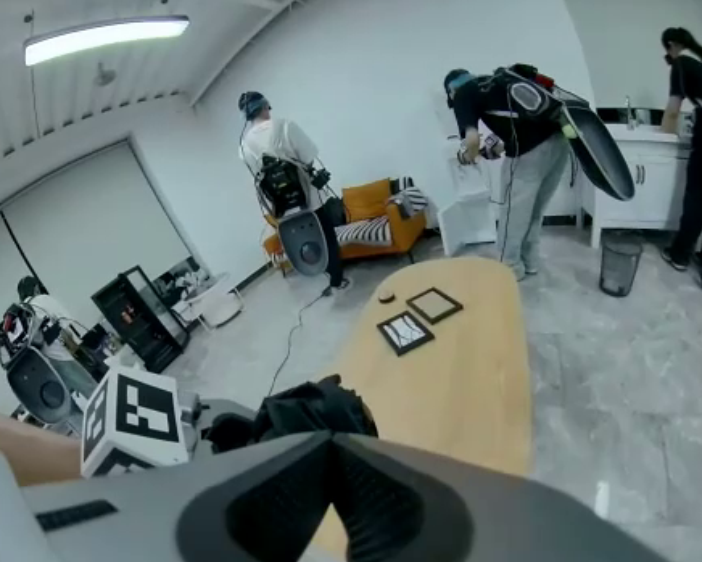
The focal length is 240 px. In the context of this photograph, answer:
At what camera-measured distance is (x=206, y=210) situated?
2811 mm

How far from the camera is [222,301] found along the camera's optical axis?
242.6 centimetres

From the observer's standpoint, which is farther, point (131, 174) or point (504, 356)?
point (131, 174)

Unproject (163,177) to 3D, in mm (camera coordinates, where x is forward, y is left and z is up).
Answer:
(2376, 2161, 1286)

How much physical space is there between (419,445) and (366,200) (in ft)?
7.162

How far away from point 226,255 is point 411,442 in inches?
127.81

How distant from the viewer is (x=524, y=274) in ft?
4.355

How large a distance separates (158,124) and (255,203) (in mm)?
1594

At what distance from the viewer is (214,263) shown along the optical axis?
2.913 metres

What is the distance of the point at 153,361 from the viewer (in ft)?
6.468

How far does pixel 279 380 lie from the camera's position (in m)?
1.302

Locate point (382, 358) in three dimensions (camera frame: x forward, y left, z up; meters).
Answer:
(0.602, -0.082, -0.198)

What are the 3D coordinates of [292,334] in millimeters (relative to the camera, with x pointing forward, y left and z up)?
(1705, 428, -381)

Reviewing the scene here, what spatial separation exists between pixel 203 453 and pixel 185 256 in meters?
3.282

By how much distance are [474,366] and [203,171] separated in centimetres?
350.2

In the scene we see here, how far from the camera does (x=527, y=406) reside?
13.83 inches

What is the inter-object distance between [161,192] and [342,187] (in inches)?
82.73

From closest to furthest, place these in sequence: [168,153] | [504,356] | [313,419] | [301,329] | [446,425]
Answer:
1. [313,419]
2. [446,425]
3. [504,356]
4. [301,329]
5. [168,153]

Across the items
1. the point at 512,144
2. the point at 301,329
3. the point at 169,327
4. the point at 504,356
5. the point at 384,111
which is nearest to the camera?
the point at 504,356

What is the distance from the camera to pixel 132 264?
2217mm

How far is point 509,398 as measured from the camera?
380 millimetres

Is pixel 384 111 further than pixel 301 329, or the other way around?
pixel 384 111

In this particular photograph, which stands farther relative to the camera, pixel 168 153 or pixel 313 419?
pixel 168 153
